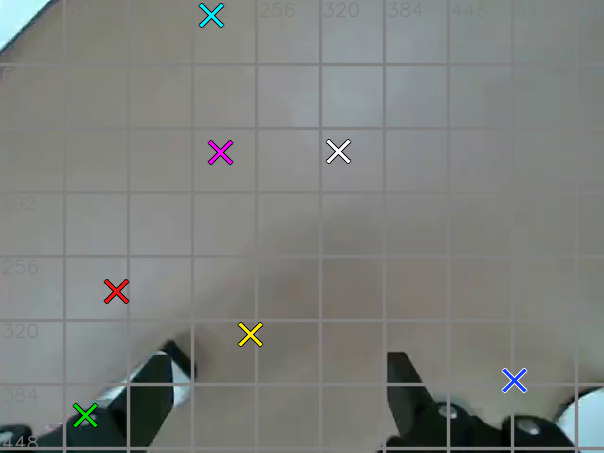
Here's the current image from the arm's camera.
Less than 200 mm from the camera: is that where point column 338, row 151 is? no
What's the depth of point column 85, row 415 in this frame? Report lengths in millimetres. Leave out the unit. 97
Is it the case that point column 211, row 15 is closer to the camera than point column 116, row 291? yes
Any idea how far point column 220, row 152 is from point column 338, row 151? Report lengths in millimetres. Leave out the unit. 167
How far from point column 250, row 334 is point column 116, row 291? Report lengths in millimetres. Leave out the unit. 217
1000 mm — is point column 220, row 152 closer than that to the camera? yes
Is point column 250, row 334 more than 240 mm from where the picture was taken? yes
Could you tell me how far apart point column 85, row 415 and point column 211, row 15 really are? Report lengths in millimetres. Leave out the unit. 518
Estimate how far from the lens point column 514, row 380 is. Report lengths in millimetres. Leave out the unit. 567
